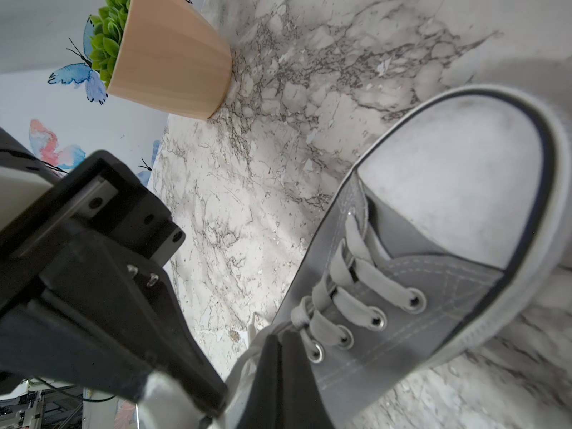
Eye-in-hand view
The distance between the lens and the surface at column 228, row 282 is 10 in.
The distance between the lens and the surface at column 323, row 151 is 8 in.
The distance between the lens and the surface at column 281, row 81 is 10 in.
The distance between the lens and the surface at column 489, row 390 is 4 in.
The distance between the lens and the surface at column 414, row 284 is 4 in.
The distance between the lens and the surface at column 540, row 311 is 4 in.
